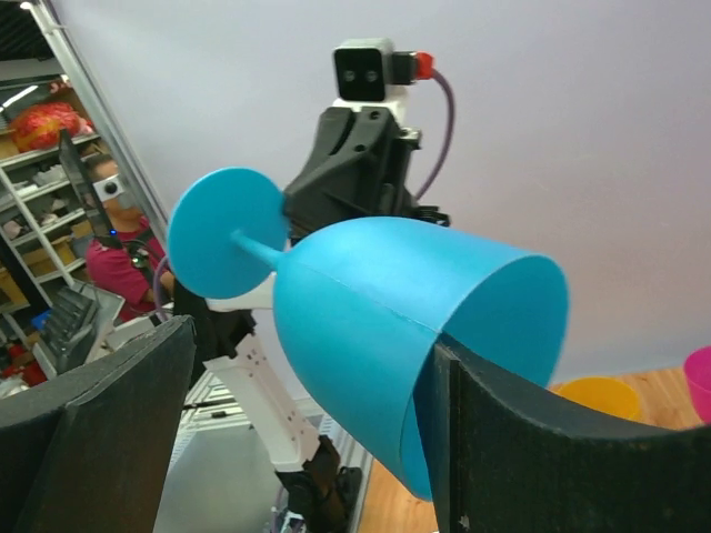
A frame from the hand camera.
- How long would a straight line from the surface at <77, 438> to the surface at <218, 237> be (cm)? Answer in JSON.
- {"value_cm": 17.7}
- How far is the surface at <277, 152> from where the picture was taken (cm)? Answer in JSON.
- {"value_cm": 81.1}
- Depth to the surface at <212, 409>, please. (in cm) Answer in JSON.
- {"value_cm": 115.3}
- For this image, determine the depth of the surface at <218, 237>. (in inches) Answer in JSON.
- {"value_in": 9.6}
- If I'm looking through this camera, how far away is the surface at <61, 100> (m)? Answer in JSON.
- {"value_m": 4.067}
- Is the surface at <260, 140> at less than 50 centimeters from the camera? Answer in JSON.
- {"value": false}
